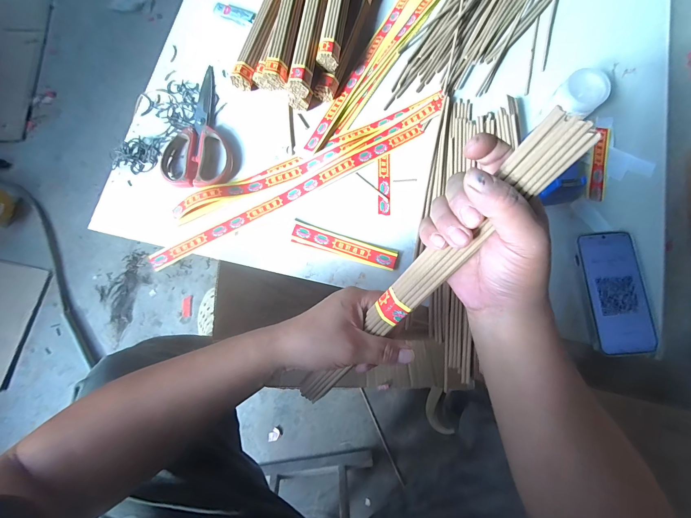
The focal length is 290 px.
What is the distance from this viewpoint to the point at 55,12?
103.2 cm

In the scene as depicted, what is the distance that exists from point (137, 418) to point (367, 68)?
522mm

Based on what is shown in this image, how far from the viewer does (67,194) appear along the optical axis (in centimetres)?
92.5

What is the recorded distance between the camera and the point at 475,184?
0.19 meters

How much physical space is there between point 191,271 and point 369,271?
2.130 feet

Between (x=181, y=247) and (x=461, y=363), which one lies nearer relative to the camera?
(x=461, y=363)

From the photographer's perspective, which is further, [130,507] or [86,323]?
[86,323]

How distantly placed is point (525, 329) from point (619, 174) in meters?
0.36

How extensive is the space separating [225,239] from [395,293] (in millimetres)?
269

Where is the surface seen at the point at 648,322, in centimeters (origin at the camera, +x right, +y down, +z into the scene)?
(38.3, 8.1, 37.1)

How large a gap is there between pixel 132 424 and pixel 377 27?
0.62 metres

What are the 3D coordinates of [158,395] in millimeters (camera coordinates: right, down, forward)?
(-164, 120, 258)

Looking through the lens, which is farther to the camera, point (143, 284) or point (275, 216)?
point (143, 284)

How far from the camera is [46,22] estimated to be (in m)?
1.03

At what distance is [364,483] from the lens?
72.5cm

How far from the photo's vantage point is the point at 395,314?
0.880ft

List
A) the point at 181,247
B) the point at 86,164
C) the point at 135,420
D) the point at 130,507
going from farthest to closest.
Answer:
1. the point at 86,164
2. the point at 181,247
3. the point at 130,507
4. the point at 135,420

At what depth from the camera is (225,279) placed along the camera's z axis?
0.52m

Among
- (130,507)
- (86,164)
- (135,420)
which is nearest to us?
(135,420)

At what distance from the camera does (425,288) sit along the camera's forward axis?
0.825 ft

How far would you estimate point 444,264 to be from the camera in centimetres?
23.8

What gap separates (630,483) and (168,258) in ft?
1.74

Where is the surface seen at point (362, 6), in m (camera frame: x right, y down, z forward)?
(0.026, -0.393, 0.457)
